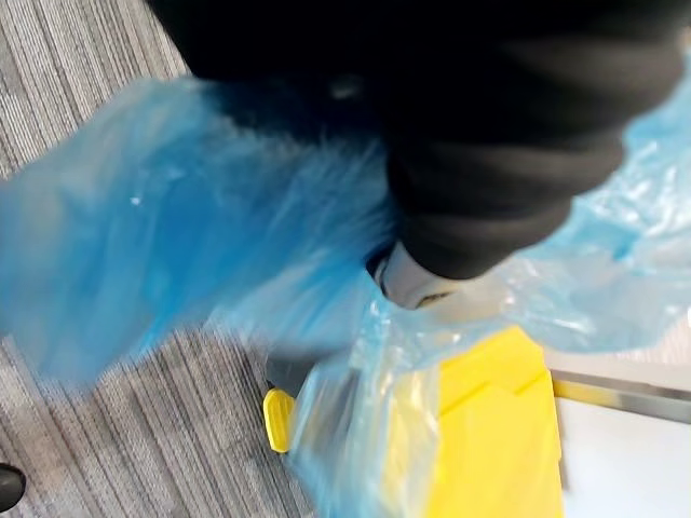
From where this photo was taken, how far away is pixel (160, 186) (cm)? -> 7.7 centimetres
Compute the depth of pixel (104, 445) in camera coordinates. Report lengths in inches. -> 18.7 inches
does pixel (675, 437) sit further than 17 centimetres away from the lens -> yep
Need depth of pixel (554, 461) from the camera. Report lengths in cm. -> 44.9 centimetres
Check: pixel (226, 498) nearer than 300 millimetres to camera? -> nope
